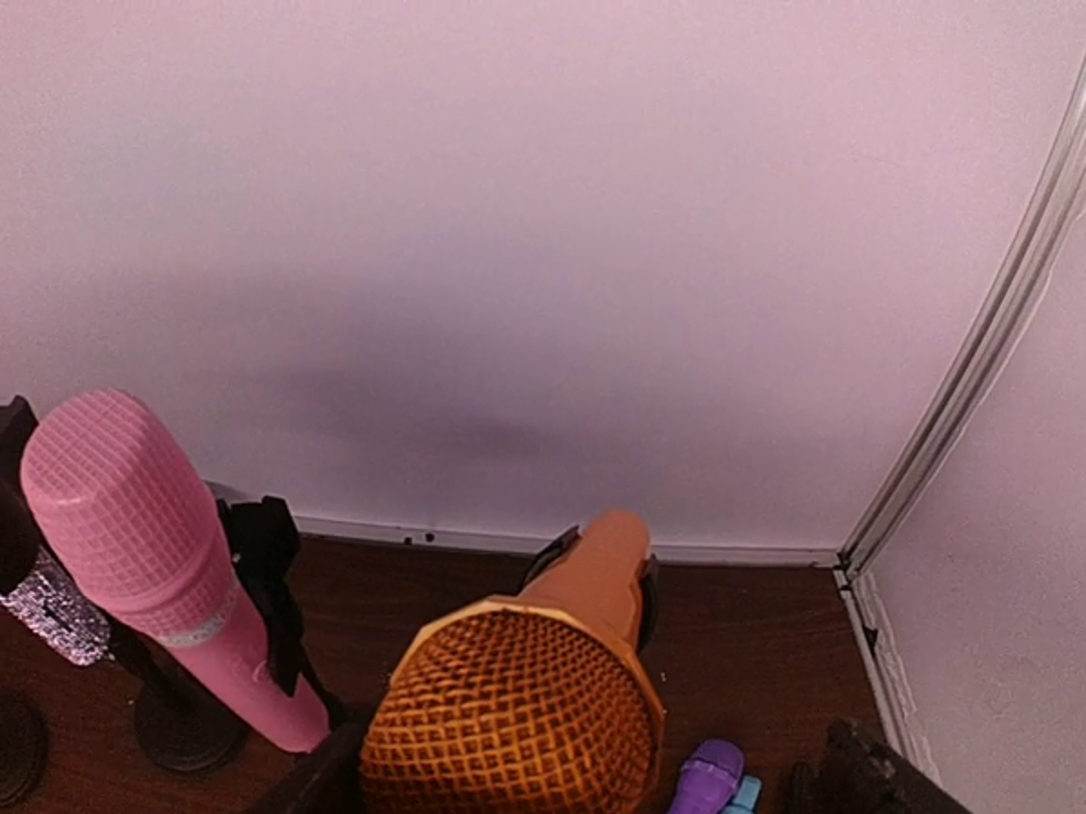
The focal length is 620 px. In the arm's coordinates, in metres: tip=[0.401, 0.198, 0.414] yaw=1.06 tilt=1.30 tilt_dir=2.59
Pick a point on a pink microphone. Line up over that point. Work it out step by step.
Pink microphone: pixel (122, 507)
Where the gripper would land: (600, 761)
Error right in the image ≈ -0.102 m
Error up in the image ≈ 0.033 m
Image right, in the arm's axes = (cos(yaw), sin(yaw)) = (cos(1.06), sin(1.06)) = (0.489, 0.872)
Image up, in the arm's axes = (-sin(yaw), cos(yaw)) = (-0.872, 0.489)
Move = error right · image right + error up · image up = -0.102 · (0.489, 0.872) + 0.033 · (-0.872, 0.489) = (-0.079, -0.073) m
Goal = tip + move = (0.401, 0.198) + (-0.079, -0.073) = (0.322, 0.125) m
Distance to move = √((-0.079)² + (-0.073)²) = 0.108 m
Lined up already (within 0.02 m)? 0.108 ≥ 0.02, so no
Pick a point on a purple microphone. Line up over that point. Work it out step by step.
Purple microphone: pixel (712, 773)
Where the gripper would land: (600, 761)
Error right in the image ≈ 0.139 m
Error up in the image ≈ 0.124 m
Image right, in the arm's axes = (cos(yaw), sin(yaw)) = (cos(1.06), sin(1.06)) = (0.489, 0.872)
Image up, in the arm's axes = (-sin(yaw), cos(yaw)) = (-0.872, 0.489)
Move = error right · image right + error up · image up = 0.139 · (0.489, 0.872) + 0.124 · (-0.872, 0.489) = (-0.040, 0.182) m
Goal = tip + move = (0.401, 0.198) + (-0.040, 0.182) = (0.361, 0.380) m
Distance to move = √((-0.040)² + 0.182²) = 0.186 m
Lined up already (within 0.02 m)? 0.186 ≥ 0.02, so no
